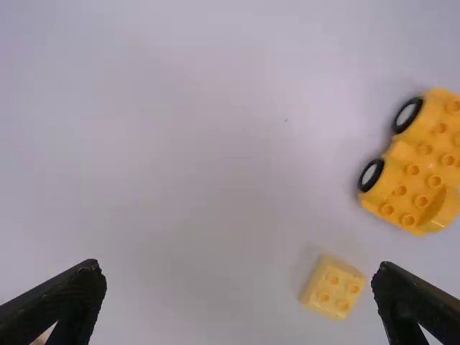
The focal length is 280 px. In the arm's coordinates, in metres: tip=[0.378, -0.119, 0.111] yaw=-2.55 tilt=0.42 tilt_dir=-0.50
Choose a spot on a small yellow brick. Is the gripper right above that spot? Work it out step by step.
Small yellow brick: at (336, 284)
Spot straight below the gripper: (271, 202)
Gap right in the image: about 0.050 m
Gap up in the image: about -0.060 m
Image right, in the arm's axes = (cos(yaw), sin(yaw)) = (cos(-2.55), sin(-2.55)) = (-0.830, -0.558)
Image up, in the arm's axes = (-sin(yaw), cos(yaw)) = (0.558, -0.830)
Move = gap right * image right + gap up * image up = 0.050 * (-0.830, -0.558) + (-0.060) * (0.558, -0.830) = (-0.075, 0.022) m
New position = tip + move = (0.378, -0.119) + (-0.075, 0.022) = (0.303, -0.097) m
Length of the move = sqrt((-0.075)^2 + 0.022^2) = 0.078 m
Lined up (within 0.02 m)? 0.078 >= 0.02, so no
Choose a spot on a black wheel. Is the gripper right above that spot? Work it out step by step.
Black wheel: at (371, 172)
Spot straight below the gripper: (271, 202)
Gap right in the image: about 0.074 m
Gap up in the image: about 0.025 m
Image right, in the arm's axes = (cos(yaw), sin(yaw)) = (cos(-2.55), sin(-2.55)) = (-0.830, -0.558)
Image up, in the arm's axes = (-sin(yaw), cos(yaw)) = (0.558, -0.830)
Move = gap right * image right + gap up * image up = 0.074 * (-0.830, -0.558) + 0.025 * (0.558, -0.830) = (-0.047, -0.062) m
New position = tip + move = (0.378, -0.119) + (-0.047, -0.062) = (0.331, -0.181) m
Length of the move = sqrt((-0.047)^2 + (-0.062)^2) = 0.078 m
Lined up (within 0.02 m)? 0.078 >= 0.02, so no
